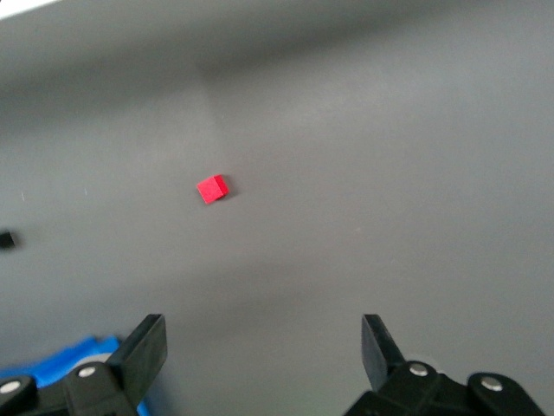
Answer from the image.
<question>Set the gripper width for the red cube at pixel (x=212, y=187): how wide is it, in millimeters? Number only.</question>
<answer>48</answer>
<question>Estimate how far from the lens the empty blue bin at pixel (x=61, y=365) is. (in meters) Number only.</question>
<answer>0.597</answer>
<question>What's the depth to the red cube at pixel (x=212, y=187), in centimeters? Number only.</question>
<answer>57.5</answer>
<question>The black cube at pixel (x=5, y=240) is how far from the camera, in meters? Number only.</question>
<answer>0.637</answer>
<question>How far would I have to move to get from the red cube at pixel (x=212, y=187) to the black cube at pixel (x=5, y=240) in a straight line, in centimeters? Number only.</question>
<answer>42.6</answer>
